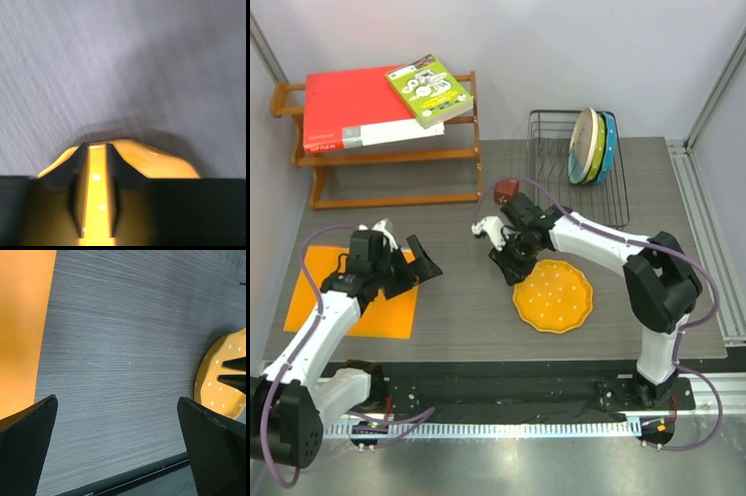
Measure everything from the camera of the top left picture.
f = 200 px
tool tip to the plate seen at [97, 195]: 3.7 in
